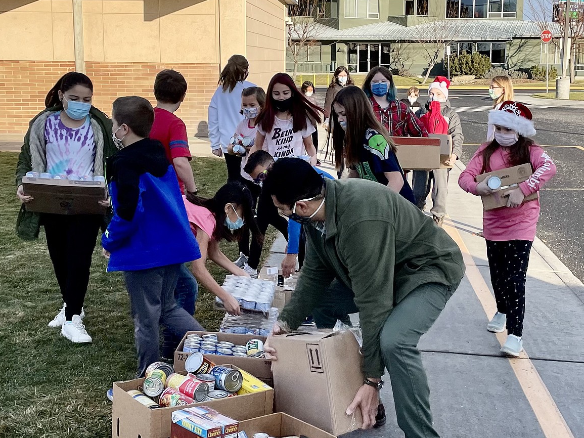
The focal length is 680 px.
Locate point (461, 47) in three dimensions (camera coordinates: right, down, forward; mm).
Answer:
(15072, -15184, 60219)

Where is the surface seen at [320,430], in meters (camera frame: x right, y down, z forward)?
(0.13, 0.95, 3.07)

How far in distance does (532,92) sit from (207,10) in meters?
30.5

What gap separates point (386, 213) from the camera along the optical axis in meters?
3.04

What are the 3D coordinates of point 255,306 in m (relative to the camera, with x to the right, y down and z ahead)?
(-0.27, 0.63, 4.92)

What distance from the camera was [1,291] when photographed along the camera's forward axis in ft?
20.0

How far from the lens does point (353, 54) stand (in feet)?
200

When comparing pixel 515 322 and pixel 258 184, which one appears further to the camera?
pixel 258 184

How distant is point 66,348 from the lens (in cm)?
484

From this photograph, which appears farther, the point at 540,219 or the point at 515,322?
the point at 540,219

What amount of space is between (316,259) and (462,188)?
6.29 ft

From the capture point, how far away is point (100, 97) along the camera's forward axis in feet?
57.6

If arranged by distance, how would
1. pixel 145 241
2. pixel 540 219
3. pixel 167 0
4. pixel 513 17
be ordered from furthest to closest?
1. pixel 513 17
2. pixel 167 0
3. pixel 540 219
4. pixel 145 241

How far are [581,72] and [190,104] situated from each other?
170 feet

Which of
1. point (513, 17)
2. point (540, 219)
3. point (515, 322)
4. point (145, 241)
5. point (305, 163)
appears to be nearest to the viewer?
point (305, 163)

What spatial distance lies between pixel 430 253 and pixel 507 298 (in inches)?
72.0

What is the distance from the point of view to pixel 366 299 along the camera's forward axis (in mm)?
3095

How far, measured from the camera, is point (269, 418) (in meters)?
3.21

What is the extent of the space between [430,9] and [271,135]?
6067 cm

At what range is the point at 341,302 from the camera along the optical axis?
3.86m

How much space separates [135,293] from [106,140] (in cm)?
154

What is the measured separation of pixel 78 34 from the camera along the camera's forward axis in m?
14.8

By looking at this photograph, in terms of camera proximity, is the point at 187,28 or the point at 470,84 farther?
the point at 470,84
